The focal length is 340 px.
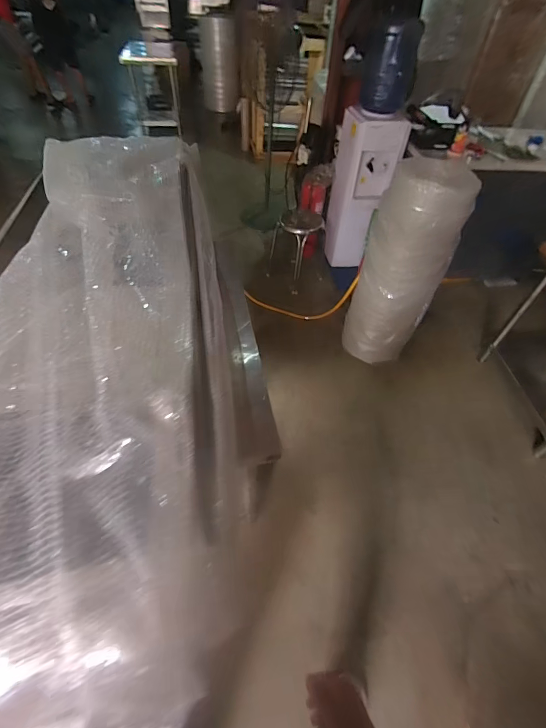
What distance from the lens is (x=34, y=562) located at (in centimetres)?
38.8

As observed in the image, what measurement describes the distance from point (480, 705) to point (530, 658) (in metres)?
0.246

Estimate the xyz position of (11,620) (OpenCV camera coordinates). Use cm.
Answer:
(-27.9, 27.3, 36.5)

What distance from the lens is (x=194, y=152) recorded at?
55.68 inches

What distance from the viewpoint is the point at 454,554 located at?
1.411 metres

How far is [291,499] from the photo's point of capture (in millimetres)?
1566

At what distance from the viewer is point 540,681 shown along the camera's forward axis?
1157mm

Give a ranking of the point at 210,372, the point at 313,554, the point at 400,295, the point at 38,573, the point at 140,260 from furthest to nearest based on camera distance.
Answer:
the point at 400,295 > the point at 313,554 > the point at 140,260 > the point at 210,372 > the point at 38,573

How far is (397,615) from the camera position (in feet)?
4.246

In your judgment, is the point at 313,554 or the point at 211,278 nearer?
the point at 211,278

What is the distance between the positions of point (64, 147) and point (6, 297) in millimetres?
826

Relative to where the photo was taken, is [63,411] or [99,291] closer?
[63,411]

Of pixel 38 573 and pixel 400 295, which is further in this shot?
pixel 400 295

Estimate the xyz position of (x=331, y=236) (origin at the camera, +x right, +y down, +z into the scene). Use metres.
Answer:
(0.459, -1.005, 2.698)

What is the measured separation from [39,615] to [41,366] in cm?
35.2

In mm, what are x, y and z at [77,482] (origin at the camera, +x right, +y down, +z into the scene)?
(-258, 156, 450)

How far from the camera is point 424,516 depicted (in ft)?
4.879

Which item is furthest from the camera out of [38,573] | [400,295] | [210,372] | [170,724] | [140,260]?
[400,295]

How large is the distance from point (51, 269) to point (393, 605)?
157.8 centimetres

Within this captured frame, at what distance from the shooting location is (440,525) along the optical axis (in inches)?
57.87

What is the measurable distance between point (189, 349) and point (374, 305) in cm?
140.7

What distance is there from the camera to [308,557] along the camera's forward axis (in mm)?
1336

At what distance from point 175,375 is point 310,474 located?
120.9 centimetres
